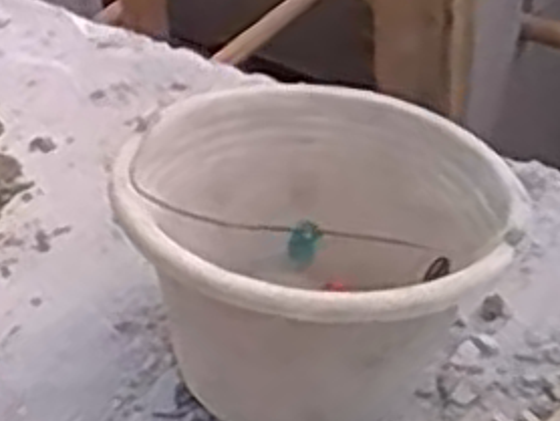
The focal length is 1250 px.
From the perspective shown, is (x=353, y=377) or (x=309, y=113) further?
(x=309, y=113)

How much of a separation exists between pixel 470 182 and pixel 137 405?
0.27 metres

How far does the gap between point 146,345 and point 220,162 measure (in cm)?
14.4

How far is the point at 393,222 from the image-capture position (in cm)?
88.5

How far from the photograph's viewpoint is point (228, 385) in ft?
2.57

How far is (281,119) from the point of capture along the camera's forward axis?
2.893 ft

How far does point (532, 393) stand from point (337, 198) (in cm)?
19.5

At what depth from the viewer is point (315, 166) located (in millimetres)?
931

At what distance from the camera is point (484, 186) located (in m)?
0.83

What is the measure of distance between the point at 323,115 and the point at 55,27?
1.368 feet

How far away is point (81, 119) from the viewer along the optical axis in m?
1.11

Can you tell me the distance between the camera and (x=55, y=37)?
119.7 centimetres

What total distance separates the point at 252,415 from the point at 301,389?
0.05 meters

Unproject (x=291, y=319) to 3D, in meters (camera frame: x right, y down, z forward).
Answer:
(0.006, 0.061, 0.700)

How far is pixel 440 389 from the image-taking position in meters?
0.88

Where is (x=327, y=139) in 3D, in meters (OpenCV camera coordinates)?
(0.034, -0.051, 0.916)

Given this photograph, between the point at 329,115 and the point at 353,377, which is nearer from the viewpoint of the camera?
the point at 353,377

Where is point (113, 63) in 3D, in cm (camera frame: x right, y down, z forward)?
(-15.6, -13.8, 117.2)

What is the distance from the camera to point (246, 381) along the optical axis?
2.503 ft

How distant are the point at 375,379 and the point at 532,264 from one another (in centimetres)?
24.5
